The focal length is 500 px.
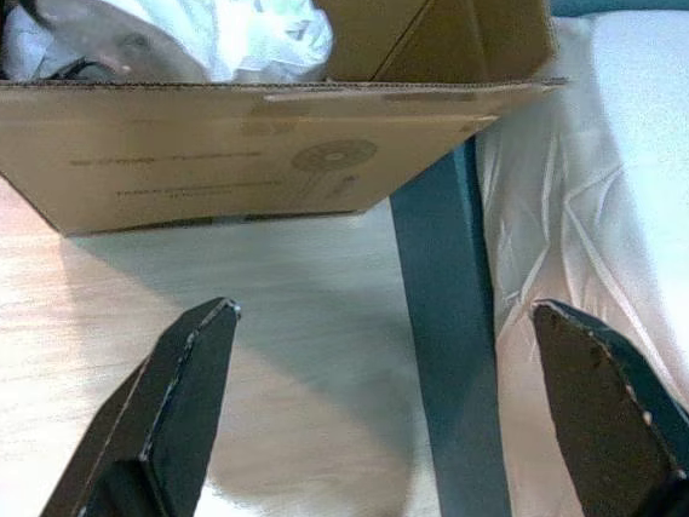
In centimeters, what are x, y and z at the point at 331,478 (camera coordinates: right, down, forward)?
(-1.8, 29.6, 65.2)

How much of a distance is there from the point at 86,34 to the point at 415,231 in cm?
46.9

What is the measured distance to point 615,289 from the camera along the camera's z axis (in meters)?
0.378

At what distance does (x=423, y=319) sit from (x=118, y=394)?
2.057 feet

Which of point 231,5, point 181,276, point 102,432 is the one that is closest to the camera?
point 102,432

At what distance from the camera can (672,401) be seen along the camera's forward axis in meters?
0.073

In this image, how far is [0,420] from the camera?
554 millimetres

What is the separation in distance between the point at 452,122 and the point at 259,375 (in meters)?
0.414

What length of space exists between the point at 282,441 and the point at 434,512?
0.246 m

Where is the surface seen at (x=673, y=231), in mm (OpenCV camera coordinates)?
(256, -21, 374)

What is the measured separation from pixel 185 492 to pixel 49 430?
598 millimetres

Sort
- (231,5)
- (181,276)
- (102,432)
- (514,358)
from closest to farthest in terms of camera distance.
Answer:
(102,432) → (231,5) → (514,358) → (181,276)

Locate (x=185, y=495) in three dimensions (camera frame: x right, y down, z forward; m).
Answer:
(-0.026, 0.039, 0.080)

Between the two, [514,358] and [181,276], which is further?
[181,276]

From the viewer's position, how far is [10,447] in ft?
1.805

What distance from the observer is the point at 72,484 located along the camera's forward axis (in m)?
0.064

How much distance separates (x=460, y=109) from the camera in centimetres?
36.9

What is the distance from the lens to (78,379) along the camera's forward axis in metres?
0.583

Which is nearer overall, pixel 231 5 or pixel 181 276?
pixel 231 5

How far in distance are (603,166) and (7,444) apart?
67.7 centimetres

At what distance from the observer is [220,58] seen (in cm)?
32.8

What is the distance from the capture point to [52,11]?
0.321 meters

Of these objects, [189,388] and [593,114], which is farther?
[593,114]
